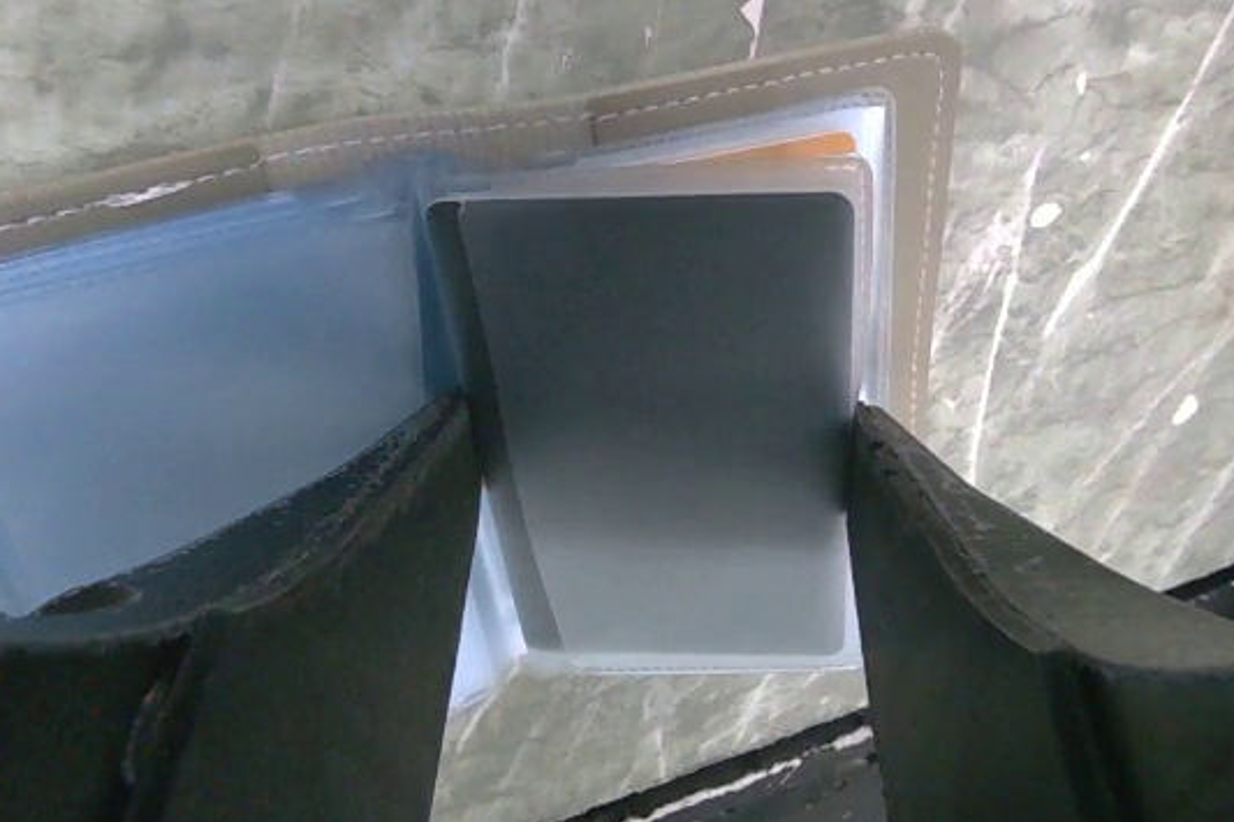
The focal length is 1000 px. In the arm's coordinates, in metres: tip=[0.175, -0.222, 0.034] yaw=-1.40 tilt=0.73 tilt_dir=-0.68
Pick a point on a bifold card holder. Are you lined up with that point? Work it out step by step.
Bifold card holder: pixel (68, 364)
Spot straight below the gripper: (669, 419)
Error right in the picture ≈ -0.072 m
Error up in the picture ≈ 0.018 m
Picture right, in the arm's axes = (cos(yaw), sin(yaw)) = (cos(-1.40), sin(-1.40)) = (0.170, -0.985)
Picture up, in the arm's axes = (-sin(yaw), cos(yaw)) = (0.985, 0.170)
Move = error right · picture right + error up · picture up = -0.072 · (0.170, -0.985) + 0.018 · (0.985, 0.170) = (0.005, 0.074) m
New position = tip + move = (0.175, -0.222) + (0.005, 0.074) = (0.180, -0.148) m
Length of the move = √(0.005² + 0.074²) = 0.074 m
Lined up (within 0.02 m)? 0.074 ≥ 0.02, so no
